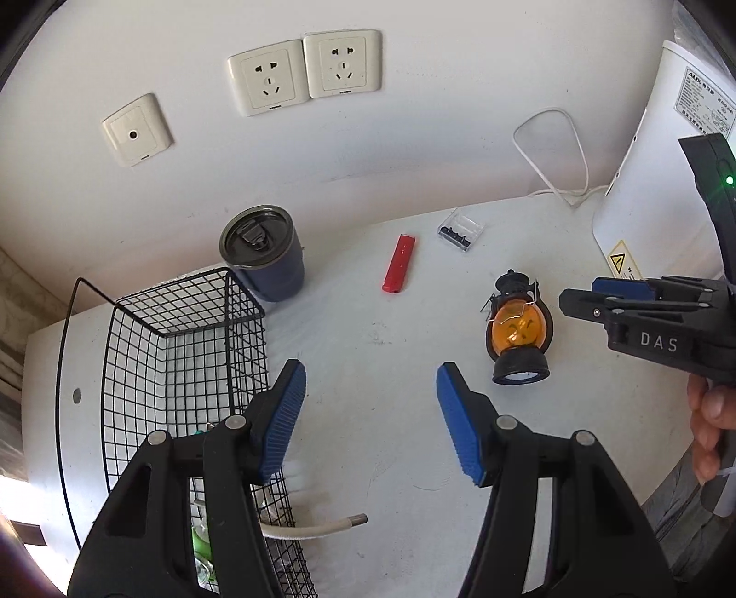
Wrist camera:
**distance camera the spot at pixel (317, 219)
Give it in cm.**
44.1 cm

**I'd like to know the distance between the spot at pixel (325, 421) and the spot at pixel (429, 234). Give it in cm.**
23.7 cm

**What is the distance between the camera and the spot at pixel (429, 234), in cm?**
33.0 cm

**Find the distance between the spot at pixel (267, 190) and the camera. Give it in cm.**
36.9 cm

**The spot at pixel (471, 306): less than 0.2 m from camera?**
Nope

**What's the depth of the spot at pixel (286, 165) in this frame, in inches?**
13.5 in

